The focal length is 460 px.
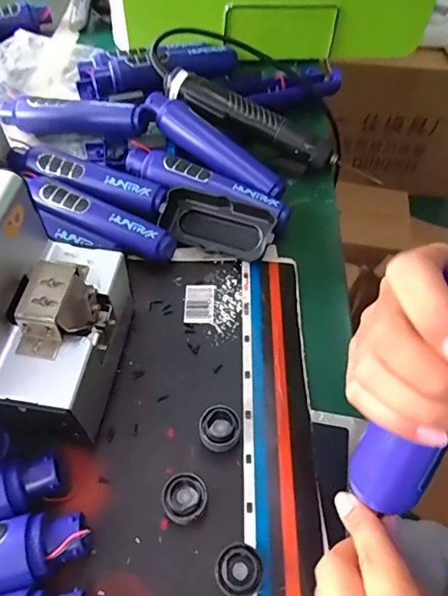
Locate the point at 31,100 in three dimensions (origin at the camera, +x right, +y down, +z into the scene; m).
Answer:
(-0.213, -0.219, 0.508)

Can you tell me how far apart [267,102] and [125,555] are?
0.506m

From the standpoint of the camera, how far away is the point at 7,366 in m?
0.285

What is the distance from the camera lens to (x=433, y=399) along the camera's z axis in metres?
0.194

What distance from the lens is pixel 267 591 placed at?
28.9 cm

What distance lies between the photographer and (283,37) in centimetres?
60.2

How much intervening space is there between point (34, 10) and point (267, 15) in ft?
1.112

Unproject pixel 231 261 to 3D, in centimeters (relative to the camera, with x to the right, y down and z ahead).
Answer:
(0.7, -3.4, 42.8)

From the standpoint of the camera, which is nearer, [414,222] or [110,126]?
[110,126]

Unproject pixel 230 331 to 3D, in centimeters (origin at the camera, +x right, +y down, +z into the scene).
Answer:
(0.6, 2.9, 39.1)

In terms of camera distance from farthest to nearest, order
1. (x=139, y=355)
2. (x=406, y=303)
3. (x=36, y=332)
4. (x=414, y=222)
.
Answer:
1. (x=414, y=222)
2. (x=139, y=355)
3. (x=36, y=332)
4. (x=406, y=303)

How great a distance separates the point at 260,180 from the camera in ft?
1.531

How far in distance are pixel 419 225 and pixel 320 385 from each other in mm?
1202

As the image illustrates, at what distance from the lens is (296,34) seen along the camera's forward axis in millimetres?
597

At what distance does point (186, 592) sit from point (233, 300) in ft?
0.724

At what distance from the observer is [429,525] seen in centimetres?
45.3

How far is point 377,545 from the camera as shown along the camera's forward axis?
0.745 feet

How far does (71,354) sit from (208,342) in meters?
0.126

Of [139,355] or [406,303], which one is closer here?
[406,303]

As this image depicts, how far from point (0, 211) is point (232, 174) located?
0.258 m

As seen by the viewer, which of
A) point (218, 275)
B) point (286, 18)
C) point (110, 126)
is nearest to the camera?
point (218, 275)

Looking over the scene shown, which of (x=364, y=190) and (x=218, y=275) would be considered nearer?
(x=218, y=275)

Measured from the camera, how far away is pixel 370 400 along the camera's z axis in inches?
8.46
